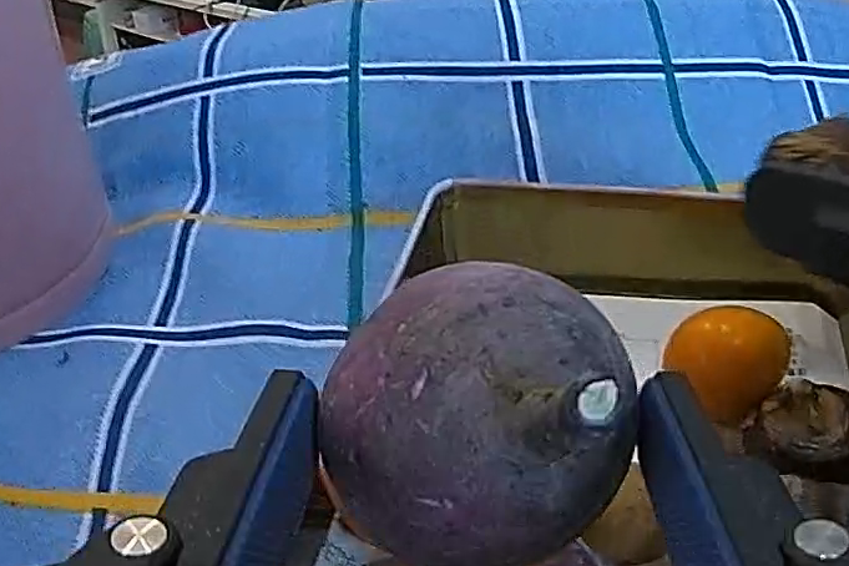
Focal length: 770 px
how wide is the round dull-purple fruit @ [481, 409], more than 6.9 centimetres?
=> no
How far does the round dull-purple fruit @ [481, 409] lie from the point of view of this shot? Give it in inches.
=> 3.9 inches
